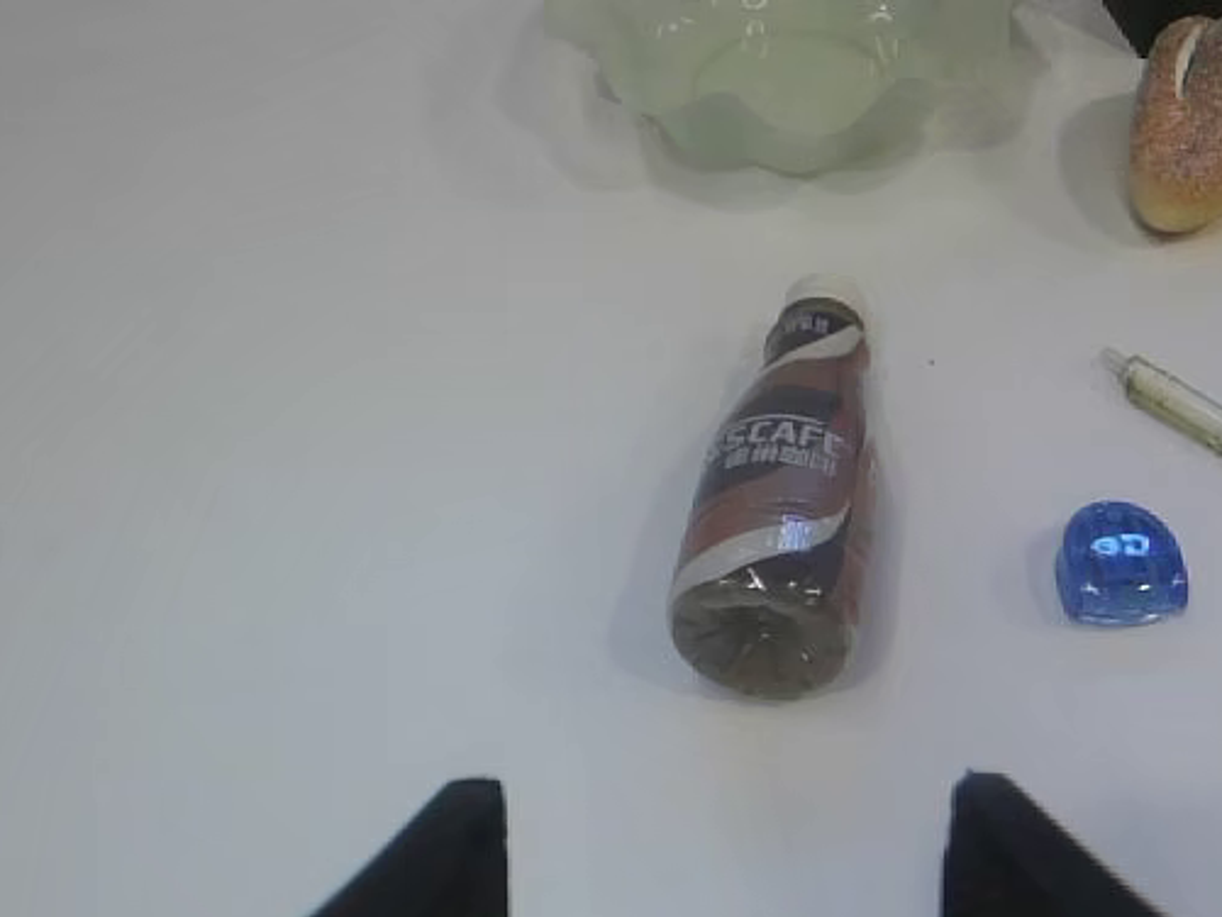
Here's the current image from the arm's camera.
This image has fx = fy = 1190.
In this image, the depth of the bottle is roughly 13 inches.
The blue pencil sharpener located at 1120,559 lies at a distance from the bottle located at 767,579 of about 5 inches.
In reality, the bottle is 2 inches wide.
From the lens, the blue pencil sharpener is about 15 inches away.
